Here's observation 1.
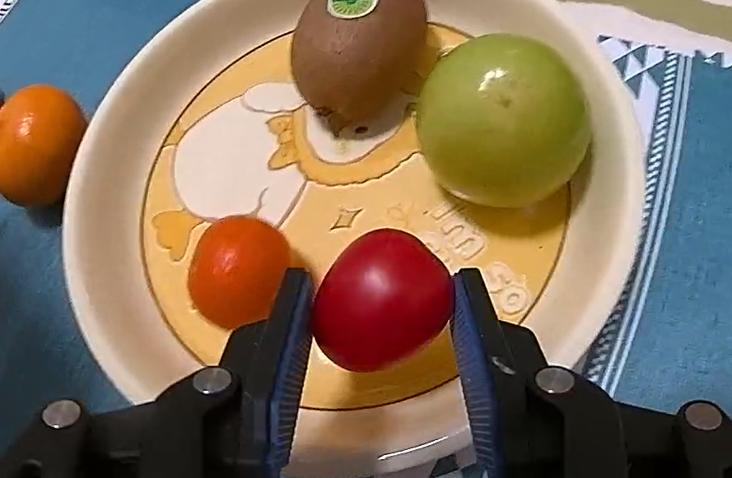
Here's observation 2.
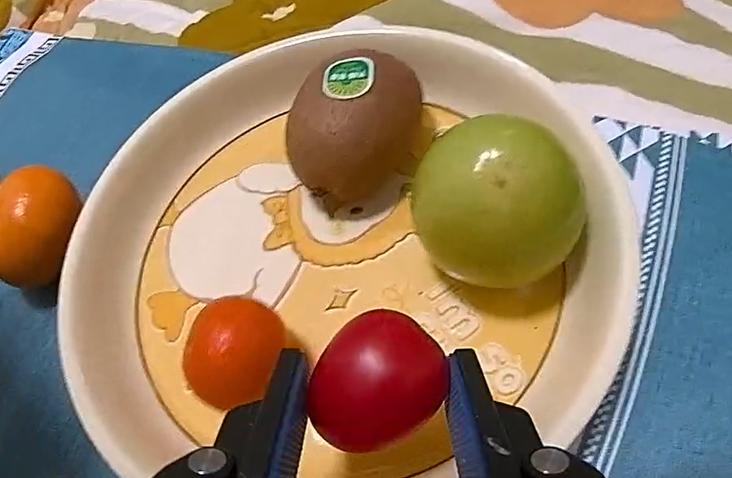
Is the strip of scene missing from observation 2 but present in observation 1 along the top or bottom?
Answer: bottom
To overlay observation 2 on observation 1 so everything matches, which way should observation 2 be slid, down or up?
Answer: up
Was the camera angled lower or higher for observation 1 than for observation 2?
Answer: lower
